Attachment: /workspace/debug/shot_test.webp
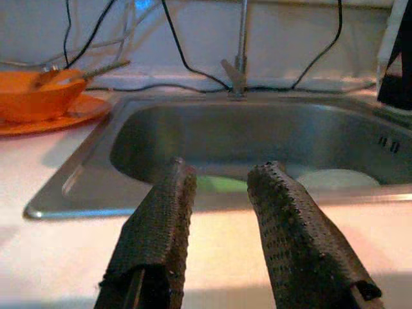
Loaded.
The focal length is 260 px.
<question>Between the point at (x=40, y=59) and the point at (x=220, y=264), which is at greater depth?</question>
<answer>My answer is the point at (x=40, y=59).</answer>
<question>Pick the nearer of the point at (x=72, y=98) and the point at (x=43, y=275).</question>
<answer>It looks like the point at (x=43, y=275) is nearer.</answer>
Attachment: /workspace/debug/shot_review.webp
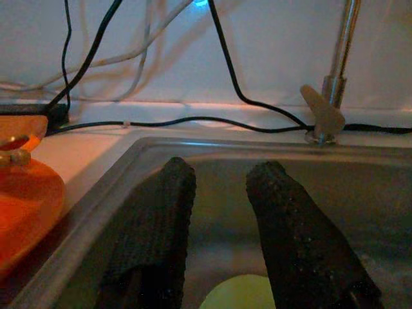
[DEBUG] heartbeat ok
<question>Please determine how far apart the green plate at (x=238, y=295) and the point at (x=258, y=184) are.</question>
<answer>Best guess: 286 millimetres.</answer>
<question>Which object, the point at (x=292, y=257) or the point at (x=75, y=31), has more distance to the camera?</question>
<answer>I think the point at (x=75, y=31).</answer>
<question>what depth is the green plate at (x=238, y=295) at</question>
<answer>It's about 323 millimetres away.</answer>
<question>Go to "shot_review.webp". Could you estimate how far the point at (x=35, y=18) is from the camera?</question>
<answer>Close to 370 millimetres.</answer>
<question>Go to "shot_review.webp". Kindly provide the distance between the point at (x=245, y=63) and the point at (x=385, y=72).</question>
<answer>207 millimetres or so.</answer>
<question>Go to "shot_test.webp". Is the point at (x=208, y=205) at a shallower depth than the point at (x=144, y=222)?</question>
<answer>no</answer>
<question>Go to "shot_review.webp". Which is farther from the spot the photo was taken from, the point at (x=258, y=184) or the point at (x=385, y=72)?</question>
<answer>My answer is the point at (x=385, y=72).</answer>
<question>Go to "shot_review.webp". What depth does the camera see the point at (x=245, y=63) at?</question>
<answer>Around 380 millimetres.</answer>
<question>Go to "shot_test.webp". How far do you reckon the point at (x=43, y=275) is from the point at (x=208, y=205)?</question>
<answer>That's roughly 113 millimetres.</answer>
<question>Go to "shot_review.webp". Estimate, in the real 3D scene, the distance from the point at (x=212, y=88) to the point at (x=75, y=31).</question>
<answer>Straight line: 213 millimetres.</answer>
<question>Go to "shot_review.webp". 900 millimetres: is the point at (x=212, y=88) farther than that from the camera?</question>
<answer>no</answer>
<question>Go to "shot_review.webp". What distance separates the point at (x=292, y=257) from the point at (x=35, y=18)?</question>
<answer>Straight line: 457 millimetres.</answer>
